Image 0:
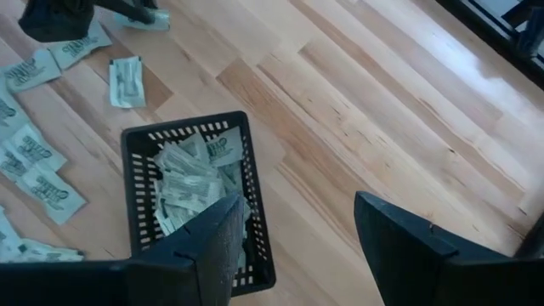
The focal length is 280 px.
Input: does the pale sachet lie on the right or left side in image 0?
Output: left
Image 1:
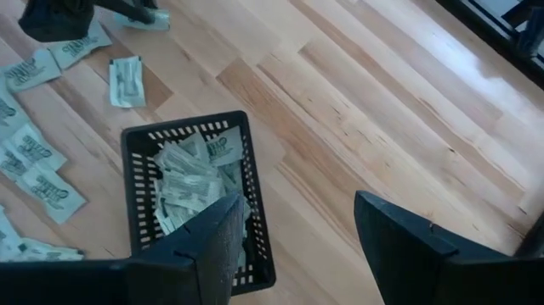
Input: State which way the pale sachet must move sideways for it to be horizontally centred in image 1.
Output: right
